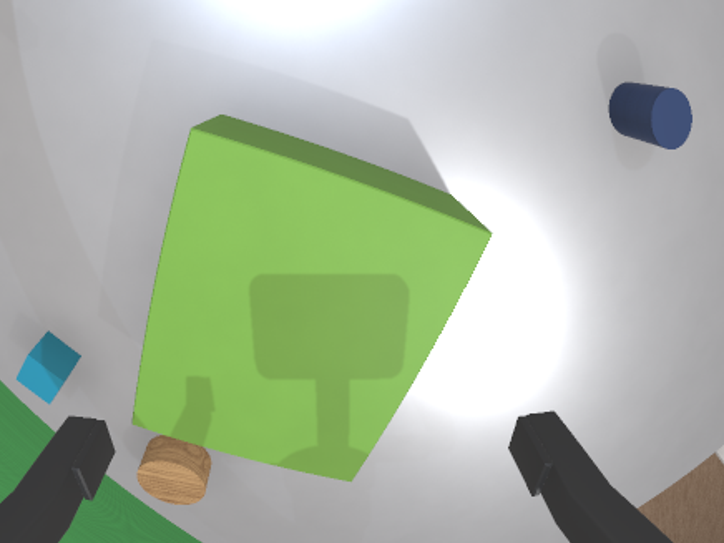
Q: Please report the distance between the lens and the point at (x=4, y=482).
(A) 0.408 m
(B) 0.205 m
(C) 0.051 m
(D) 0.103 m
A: (A)
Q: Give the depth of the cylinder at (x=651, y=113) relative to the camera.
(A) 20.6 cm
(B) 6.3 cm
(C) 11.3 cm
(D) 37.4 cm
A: (A)
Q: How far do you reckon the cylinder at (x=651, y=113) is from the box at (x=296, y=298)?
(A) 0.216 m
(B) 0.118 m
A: (A)
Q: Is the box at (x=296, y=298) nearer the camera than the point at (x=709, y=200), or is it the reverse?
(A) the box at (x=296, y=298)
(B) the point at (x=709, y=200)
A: (A)
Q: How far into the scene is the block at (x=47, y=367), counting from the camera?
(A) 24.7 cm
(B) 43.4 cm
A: (A)
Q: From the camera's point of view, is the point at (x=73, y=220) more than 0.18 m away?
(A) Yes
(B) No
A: (A)
